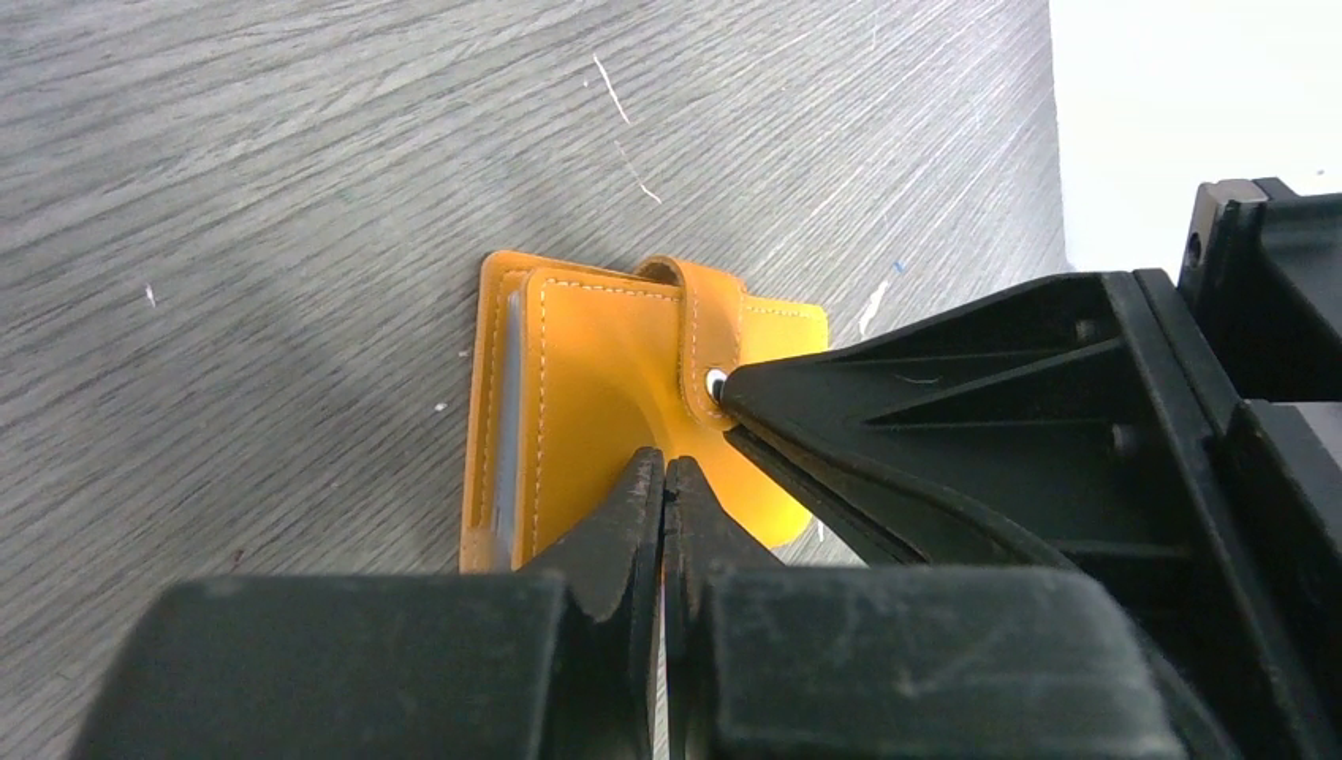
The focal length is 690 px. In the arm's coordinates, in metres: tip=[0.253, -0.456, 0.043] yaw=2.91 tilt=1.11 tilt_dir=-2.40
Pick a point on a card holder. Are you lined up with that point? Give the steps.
Card holder: at (608, 347)
Where the gripper would land if lowered straight down: (659, 466)
Offset right in the picture ≈ -0.014 m
Offset up in the picture ≈ 0.025 m
Picture right, in the arm's axes = (cos(yaw), sin(yaw)) = (cos(2.91), sin(2.91)) = (-0.973, 0.230)
Picture up, in the arm's axes = (-sin(yaw), cos(yaw)) = (-0.230, -0.973)
Move = offset right · picture right + offset up · picture up = -0.014 · (-0.973, 0.230) + 0.025 · (-0.230, -0.973) = (0.008, -0.028) m
Target = tip + move = (0.253, -0.456) + (0.008, -0.028) = (0.261, -0.484) m
Distance to move = √(0.008² + (-0.028)²) = 0.029 m
Lined up (within 0.02 m)? 0.029 ≥ 0.02, so no
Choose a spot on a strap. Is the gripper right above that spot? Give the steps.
Strap: at (714, 292)
Where the gripper would land if lowered straight down: (659, 466)
Offset right in the picture ≈ 0.017 m
Offset up in the picture ≈ 0.039 m
Picture right, in the arm's axes = (cos(yaw), sin(yaw)) = (cos(2.91), sin(2.91)) = (-0.973, 0.230)
Picture up, in the arm's axes = (-sin(yaw), cos(yaw)) = (-0.230, -0.973)
Move = offset right · picture right + offset up · picture up = 0.017 · (-0.973, 0.230) + 0.039 · (-0.230, -0.973) = (-0.026, -0.034) m
Target = tip + move = (0.253, -0.456) + (-0.026, -0.034) = (0.227, -0.490) m
Distance to move = √((-0.026)² + (-0.034)²) = 0.043 m
Lined up (within 0.02 m)? 0.043 ≥ 0.02, so no
